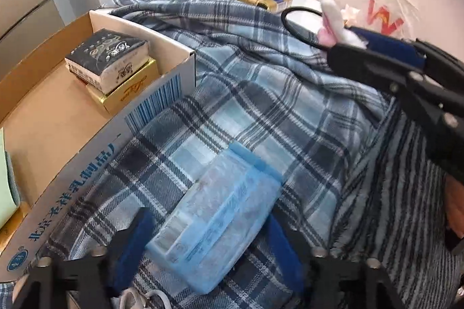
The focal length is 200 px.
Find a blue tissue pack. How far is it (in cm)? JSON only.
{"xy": [217, 221], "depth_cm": 9.8}
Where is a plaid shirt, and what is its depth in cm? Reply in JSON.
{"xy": [241, 95], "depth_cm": 15.4}
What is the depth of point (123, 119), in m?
0.11
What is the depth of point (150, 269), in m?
0.11
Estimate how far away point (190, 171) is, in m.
0.14
